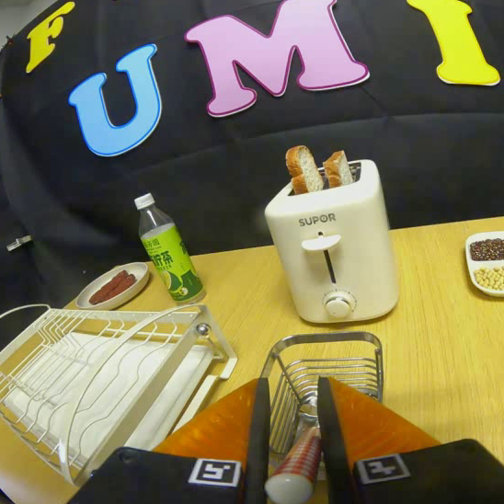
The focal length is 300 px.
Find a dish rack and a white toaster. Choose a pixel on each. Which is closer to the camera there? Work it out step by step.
Dish rack: at (74, 380), depth ≈ 31.7 cm
White toaster: at (327, 223), depth ≈ 27.0 cm
Comparison: 27.0 < 31.7
Closer: white toaster
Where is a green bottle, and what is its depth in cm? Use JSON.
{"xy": [164, 245], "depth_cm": 42.4}
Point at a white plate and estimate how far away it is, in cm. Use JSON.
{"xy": [135, 268], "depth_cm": 67.3}
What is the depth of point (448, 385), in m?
0.22
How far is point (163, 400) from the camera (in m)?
0.27
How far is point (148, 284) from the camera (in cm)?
60.3
